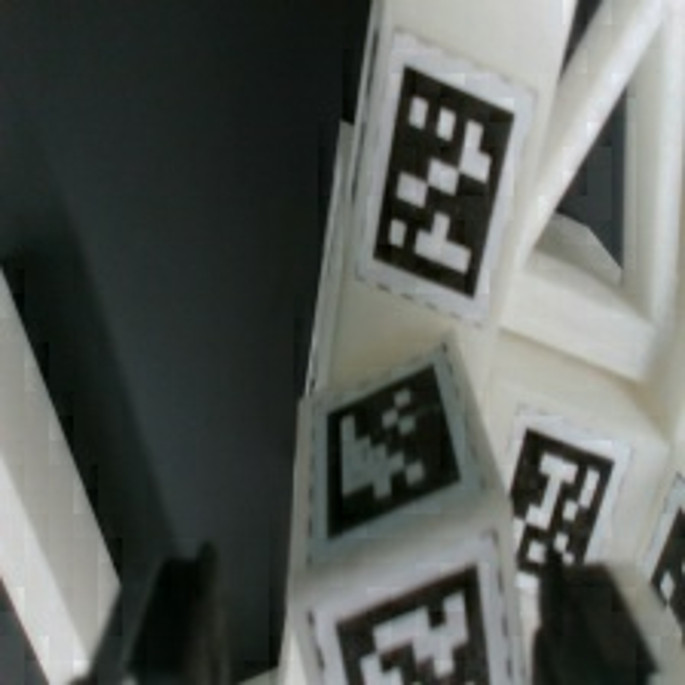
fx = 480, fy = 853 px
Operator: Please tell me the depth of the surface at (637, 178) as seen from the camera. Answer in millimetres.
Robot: 105 millimetres
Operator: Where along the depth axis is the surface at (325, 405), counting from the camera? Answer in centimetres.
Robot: 9.3 centimetres
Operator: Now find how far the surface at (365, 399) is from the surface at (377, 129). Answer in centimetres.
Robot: 2.8 centimetres
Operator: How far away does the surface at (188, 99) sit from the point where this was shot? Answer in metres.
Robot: 0.179 metres
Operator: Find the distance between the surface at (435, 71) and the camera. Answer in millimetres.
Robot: 85 millimetres
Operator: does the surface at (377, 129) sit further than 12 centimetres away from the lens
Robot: No
